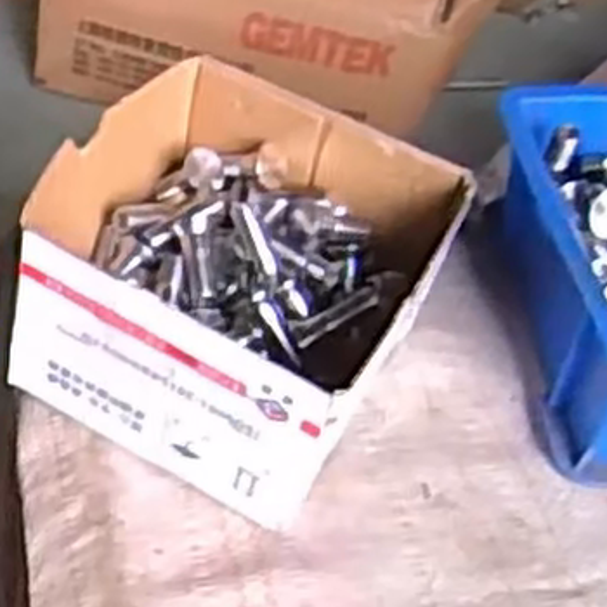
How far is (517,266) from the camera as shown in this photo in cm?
62.7

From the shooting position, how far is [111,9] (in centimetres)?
109.3

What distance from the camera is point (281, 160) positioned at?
0.546m

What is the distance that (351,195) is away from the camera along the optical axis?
54.2cm

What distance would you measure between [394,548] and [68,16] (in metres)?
0.747

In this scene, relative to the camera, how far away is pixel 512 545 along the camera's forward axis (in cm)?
49.7

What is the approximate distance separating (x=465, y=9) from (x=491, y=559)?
2.250ft

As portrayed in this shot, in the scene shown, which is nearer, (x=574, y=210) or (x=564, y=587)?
(x=564, y=587)

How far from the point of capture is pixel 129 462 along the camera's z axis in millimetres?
481

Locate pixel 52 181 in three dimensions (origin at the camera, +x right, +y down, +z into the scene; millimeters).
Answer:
(-97, -47, 478)

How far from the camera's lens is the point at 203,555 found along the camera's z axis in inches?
18.14

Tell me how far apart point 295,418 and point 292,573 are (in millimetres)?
70

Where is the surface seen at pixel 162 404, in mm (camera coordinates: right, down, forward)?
(-52, 37, 459)

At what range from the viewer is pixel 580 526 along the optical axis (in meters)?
0.513

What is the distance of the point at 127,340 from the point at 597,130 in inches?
10.37

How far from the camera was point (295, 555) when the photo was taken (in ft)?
1.542

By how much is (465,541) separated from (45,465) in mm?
165

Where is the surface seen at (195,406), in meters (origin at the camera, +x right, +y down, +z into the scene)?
(-0.039, 0.037, 0.451)

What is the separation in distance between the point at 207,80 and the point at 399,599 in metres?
0.233
